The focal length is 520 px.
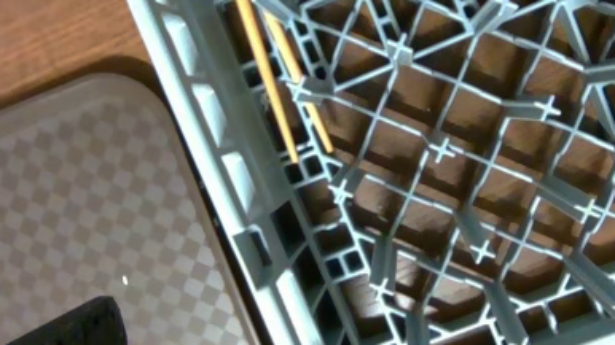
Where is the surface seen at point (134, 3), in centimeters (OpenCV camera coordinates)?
(-8.1, -8.1, 25.2)

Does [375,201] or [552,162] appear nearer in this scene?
[552,162]

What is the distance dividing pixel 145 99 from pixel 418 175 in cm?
19.0

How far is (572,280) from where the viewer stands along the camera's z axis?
0.315 m

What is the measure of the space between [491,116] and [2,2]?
1.119 ft

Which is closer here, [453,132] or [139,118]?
[453,132]

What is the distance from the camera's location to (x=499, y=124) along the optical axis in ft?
1.009

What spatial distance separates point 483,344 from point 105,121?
0.298 meters

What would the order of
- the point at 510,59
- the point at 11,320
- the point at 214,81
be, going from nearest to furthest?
the point at 214,81 → the point at 510,59 → the point at 11,320

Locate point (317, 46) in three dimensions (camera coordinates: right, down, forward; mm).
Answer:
(7, -79, 321)

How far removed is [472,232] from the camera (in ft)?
0.945

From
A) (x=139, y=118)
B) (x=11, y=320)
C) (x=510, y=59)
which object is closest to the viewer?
(x=510, y=59)

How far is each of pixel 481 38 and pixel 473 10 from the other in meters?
0.019

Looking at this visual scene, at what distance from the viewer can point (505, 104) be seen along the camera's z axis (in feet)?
0.989

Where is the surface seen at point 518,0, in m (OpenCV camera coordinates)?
(0.129, -0.105, 0.299)

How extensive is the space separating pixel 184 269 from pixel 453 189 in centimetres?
19.4

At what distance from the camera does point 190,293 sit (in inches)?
14.79

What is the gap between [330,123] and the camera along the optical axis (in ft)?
1.100

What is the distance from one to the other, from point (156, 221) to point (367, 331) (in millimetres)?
164

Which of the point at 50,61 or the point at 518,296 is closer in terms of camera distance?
the point at 518,296

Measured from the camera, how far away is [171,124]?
36.1 cm

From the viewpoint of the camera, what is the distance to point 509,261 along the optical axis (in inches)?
12.59

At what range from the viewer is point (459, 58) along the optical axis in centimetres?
31.3
